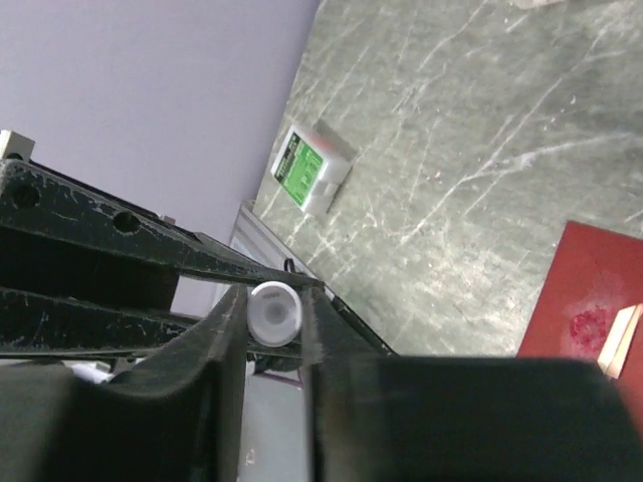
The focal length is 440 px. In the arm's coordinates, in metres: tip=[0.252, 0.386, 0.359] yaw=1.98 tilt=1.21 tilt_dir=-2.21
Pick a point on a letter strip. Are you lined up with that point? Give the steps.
Letter strip: at (621, 338)
Spot straight below the gripper: (279, 293)
Error right in the picture ≈ -0.004 m
Error up in the picture ≈ -0.047 m
Picture right, in the arm's axes = (cos(yaw), sin(yaw)) = (cos(1.98), sin(1.98)) = (-0.398, 0.917)
Picture up, in the arm's axes = (-sin(yaw), cos(yaw)) = (-0.917, -0.398)
Move = error right · picture right + error up · picture up = -0.004 · (-0.398, 0.917) + (-0.047) · (-0.917, -0.398) = (0.045, 0.015) m
Target = tip + move = (0.252, 0.386) + (0.045, 0.015) = (0.297, 0.401) m
Distance to move = √(0.045² + 0.015²) = 0.047 m
Lined up (within 0.02 m)? 0.047 ≥ 0.02, so no
